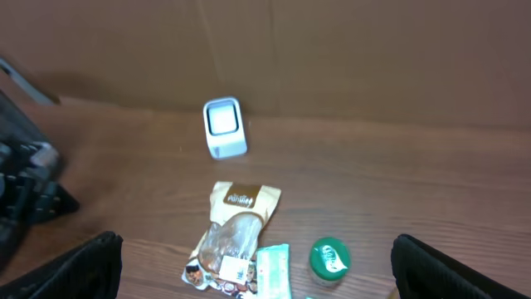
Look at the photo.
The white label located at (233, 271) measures 4.9 cm across.
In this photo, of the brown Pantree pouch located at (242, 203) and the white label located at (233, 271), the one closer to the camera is the white label.
